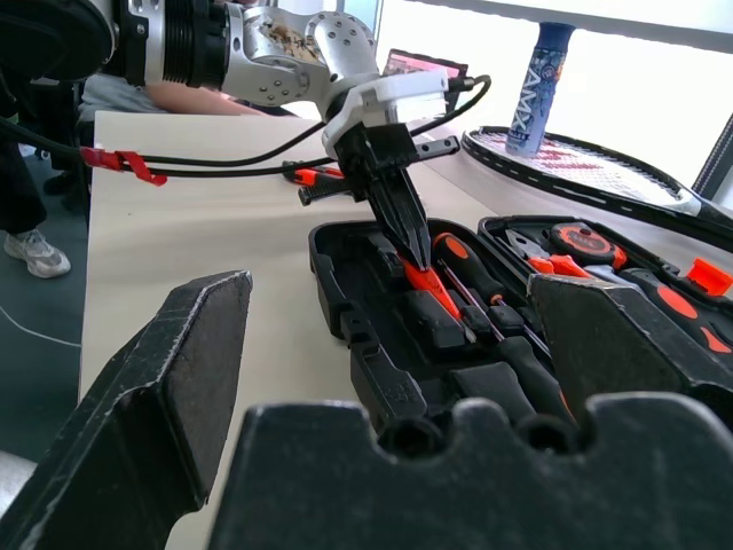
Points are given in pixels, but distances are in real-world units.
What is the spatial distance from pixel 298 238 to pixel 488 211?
228mm

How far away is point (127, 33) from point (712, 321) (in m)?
0.41

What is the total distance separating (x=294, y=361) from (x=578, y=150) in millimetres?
553

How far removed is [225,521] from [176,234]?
324 mm

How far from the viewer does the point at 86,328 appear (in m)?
0.24

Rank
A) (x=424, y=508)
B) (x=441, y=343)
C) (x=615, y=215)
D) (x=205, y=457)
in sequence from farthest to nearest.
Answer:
(x=615, y=215) > (x=441, y=343) > (x=205, y=457) > (x=424, y=508)

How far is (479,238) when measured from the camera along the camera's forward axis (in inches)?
13.22

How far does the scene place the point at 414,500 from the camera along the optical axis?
41mm

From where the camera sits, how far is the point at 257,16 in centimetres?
29.8

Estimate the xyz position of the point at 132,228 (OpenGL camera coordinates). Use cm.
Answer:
(-17.0, 3.2, -33.3)

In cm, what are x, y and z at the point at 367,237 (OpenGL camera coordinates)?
(0.4, 2.4, -31.8)

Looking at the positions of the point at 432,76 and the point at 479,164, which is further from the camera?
the point at 479,164

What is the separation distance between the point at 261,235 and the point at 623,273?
27.4cm

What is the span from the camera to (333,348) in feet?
0.83

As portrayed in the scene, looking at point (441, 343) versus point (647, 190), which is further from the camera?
point (647, 190)

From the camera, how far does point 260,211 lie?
1.267 feet

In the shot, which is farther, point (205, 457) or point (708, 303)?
point (708, 303)

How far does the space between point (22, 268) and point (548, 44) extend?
5.900ft

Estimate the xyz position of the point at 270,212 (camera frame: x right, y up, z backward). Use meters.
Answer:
(-0.078, 0.051, -0.387)

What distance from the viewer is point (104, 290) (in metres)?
0.27

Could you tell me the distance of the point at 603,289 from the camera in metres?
0.08

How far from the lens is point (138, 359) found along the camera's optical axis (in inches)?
2.44

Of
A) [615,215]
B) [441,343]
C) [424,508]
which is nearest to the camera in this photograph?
[424,508]
